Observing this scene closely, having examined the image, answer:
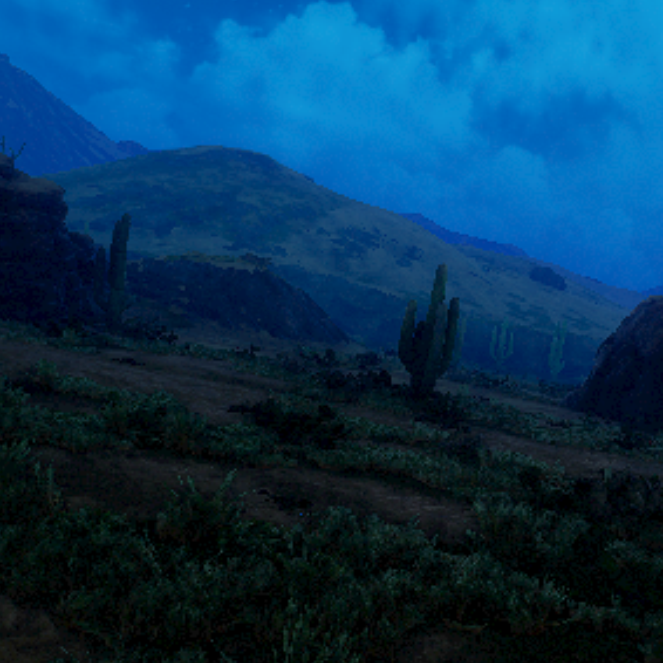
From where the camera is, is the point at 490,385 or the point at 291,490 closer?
the point at 291,490

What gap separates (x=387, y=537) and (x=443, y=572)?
1.81 ft

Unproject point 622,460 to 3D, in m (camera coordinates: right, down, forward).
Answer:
(4.92, 2.15, 11.95)

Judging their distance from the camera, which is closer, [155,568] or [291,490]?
[155,568]

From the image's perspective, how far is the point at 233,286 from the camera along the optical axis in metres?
37.2

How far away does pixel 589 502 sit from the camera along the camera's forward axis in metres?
6.90

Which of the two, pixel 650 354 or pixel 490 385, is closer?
pixel 650 354

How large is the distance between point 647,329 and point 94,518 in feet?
69.2

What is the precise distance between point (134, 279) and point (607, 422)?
2423cm

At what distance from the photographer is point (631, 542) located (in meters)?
5.91

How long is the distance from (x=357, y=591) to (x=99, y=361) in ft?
37.7

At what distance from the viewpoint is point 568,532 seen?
5.92m

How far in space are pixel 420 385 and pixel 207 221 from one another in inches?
2400

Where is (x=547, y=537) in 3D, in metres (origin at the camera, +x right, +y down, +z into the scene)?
(1.76, 1.69, 5.80)

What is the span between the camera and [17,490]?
4.89m

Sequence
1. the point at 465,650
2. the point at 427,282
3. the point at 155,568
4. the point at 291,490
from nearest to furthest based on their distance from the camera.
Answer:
1. the point at 465,650
2. the point at 155,568
3. the point at 291,490
4. the point at 427,282

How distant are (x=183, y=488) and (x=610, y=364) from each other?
20235 millimetres

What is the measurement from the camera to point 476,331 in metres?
63.7

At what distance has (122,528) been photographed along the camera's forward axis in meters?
4.79

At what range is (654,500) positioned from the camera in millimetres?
6659

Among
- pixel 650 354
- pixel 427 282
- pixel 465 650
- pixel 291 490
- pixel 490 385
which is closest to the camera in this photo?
pixel 465 650

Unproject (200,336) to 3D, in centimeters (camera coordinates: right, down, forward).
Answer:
(-481, 40, 3106)

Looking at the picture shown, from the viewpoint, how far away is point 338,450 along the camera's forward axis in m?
8.68
